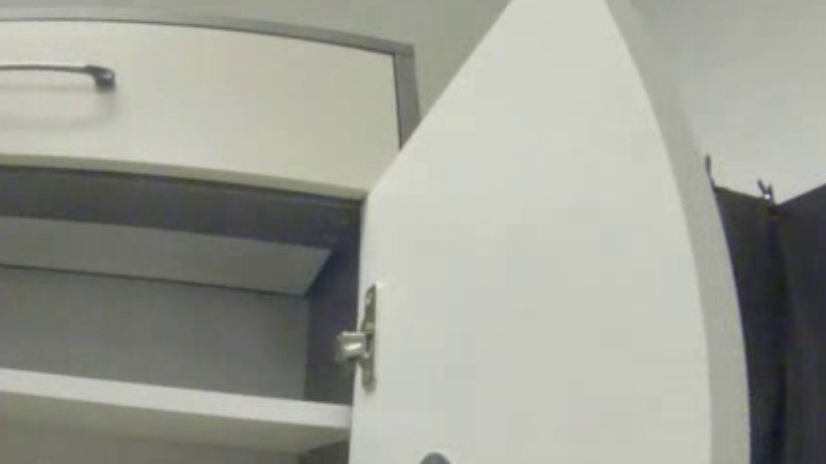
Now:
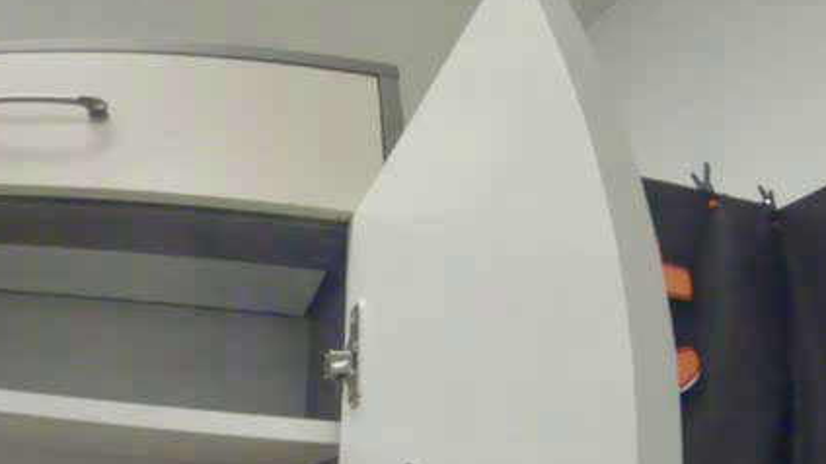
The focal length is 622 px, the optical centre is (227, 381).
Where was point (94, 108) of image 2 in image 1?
[101, 77]
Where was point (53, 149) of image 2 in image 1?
[57, 119]
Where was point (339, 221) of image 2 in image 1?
[353, 199]
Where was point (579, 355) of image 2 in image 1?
[641, 346]
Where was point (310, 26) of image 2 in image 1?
[311, 6]
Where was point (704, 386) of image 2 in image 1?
hidden
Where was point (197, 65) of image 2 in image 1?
[208, 36]
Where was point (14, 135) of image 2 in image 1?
[16, 104]
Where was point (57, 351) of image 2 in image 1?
[51, 329]
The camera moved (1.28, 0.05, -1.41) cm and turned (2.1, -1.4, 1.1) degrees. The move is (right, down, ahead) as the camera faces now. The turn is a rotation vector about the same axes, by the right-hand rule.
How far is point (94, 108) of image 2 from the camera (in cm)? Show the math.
In image 1: (101, 77)
Lens distortion: too large to triangulate
Estimated depth: about 37.9 cm
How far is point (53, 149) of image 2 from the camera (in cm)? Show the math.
In image 1: (57, 119)
Lens distortion: too large to triangulate
Estimated depth: about 37.9 cm
